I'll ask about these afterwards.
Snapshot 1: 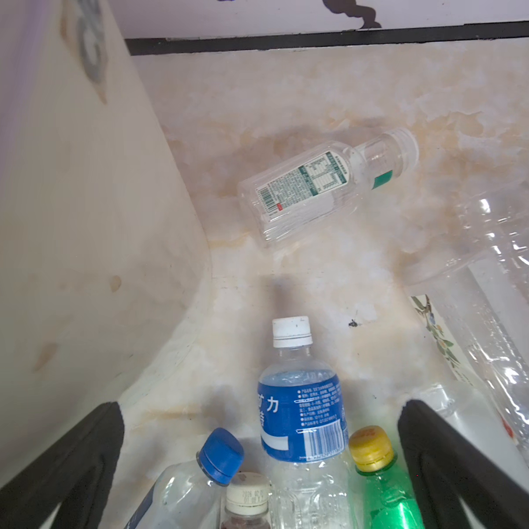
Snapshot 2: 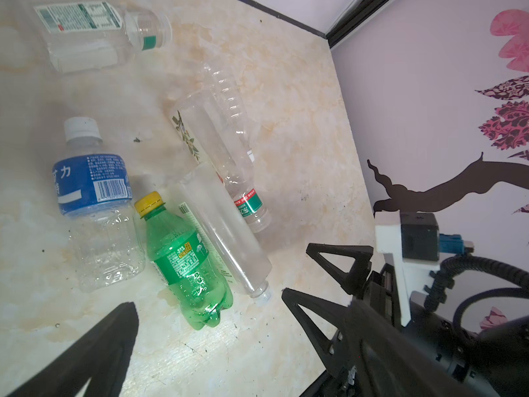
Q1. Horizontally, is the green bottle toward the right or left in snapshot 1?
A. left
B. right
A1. B. right

